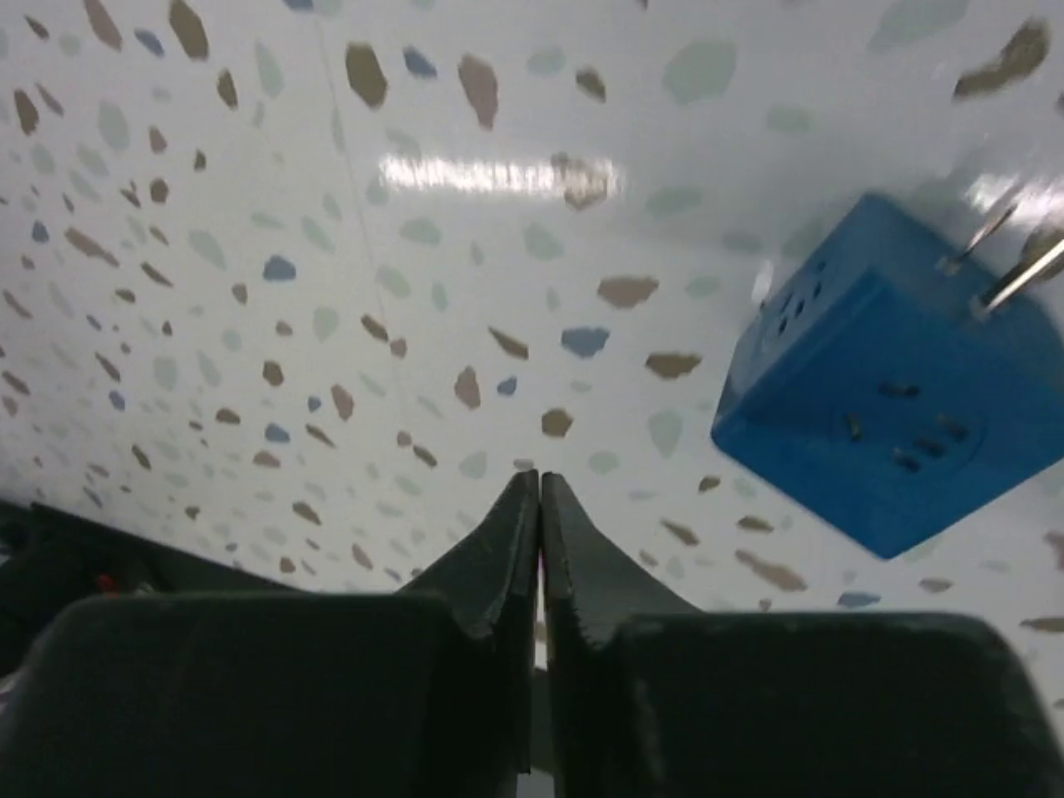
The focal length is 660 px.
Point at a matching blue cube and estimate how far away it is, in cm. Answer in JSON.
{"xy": [891, 408], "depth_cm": 14.4}
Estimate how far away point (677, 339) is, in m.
0.222
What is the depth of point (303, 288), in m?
0.274
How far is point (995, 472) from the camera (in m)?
0.143
